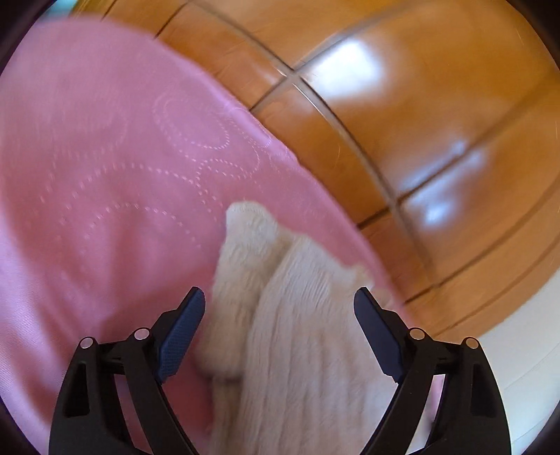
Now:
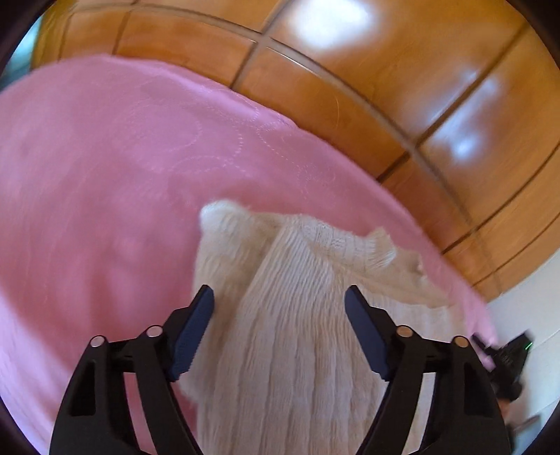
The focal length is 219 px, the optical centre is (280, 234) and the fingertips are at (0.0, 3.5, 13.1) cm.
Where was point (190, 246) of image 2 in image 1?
[214, 235]
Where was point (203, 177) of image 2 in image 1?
[228, 181]
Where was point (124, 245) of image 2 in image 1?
[155, 212]
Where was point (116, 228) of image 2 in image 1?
[149, 195]
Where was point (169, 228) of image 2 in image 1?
[199, 213]
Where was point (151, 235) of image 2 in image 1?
[182, 213]
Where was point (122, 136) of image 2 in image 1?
[162, 116]
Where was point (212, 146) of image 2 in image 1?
[236, 157]
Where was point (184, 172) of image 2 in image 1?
[213, 170]
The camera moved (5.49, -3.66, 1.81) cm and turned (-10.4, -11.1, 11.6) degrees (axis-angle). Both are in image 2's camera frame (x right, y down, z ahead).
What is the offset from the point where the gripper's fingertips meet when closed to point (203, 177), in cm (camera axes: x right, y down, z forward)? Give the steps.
In image 1: (228, 181)
Lens distortion: small
Corrected for the turn = (228, 181) rotated by (10.4, 11.1, -11.6) degrees = (256, 147)
Disparity in x = 256 - 203 = 53 px
Pixels from centre = 256 - 280 = -24 px
Depth = (focal length * move right - pixels from centre * move ahead) / disparity = (219 * 5.49 - (-24) * 1.81) / 53 = (1202.31 - (-43.44)) / 53 = 1245.75 / 53 = 23.5 cm
Right of the camera ≈ -8.8 cm
Down from the camera ≈ -6.6 cm
Offset = (right, down, depth) - fingertips = (-8.8, -6.6, 23.5) - (0.0, 3.5, 13.1) = (-8.8, -10.1, 10.4) cm
Would closing now pinch that exact spot? no
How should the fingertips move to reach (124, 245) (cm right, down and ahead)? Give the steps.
In image 1: (155, 212)
Lens distortion: too large to triangulate
Depth ≈ 14.3 cm
Right of the camera ≈ -12.6 cm
Down from the camera ≈ 0.9 cm
Offset = (right, down, depth) - fingertips = (-12.6, 0.9, 14.3) - (0.0, 3.5, 13.1) = (-12.6, -2.6, 1.2) cm
Would closing now pinch that exact spot? no
